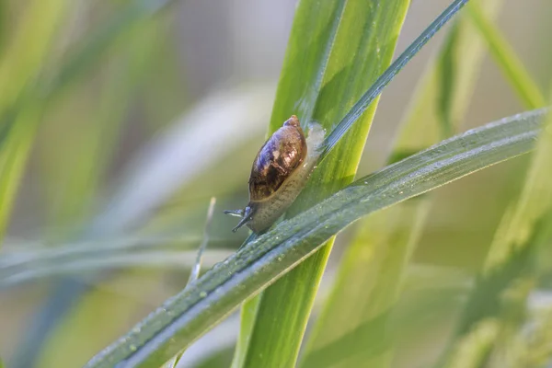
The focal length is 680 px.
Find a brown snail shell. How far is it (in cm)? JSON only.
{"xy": [277, 176], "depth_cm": 8.2}
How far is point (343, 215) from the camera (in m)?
0.063
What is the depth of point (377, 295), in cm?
8.9
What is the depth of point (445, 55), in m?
0.094
